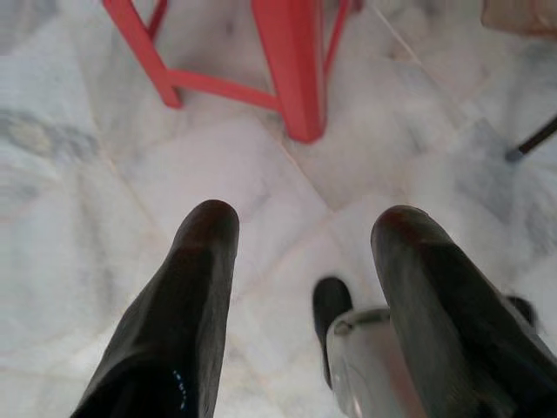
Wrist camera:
Pixel <90, 327> lies at roughly 68 cm from the camera.
Going straight from pixel <70, 316> to pixel <379, 266> covers 76 cm.
The distance from the camera to pixel <192, 281> is 7 cm.
From the look of it, pixel <305, 226> is 66 cm from the camera.
The photo places pixel <341, 93> at a depth of 69 cm.
Looking through the camera, pixel <70, 316> is about 69 cm away.
Pixel <247, 146> has a depth from the camera of 69 cm.
Measured in 3D, the distance from pixel <305, 226> to pixel <90, 327> is 46 cm.
